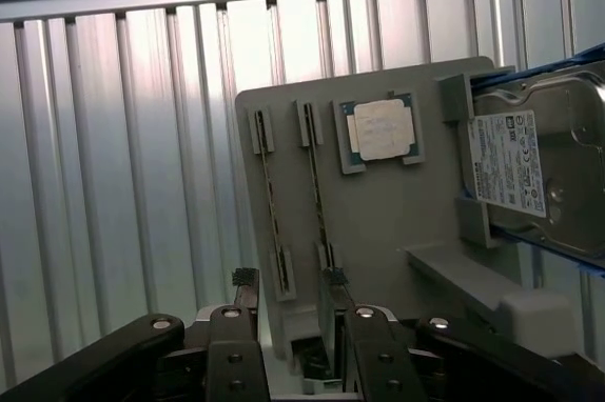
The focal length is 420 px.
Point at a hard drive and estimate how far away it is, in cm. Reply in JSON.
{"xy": [545, 118], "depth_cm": 22.1}
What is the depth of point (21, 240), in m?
0.327
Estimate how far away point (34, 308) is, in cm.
32.8
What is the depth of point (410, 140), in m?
0.313
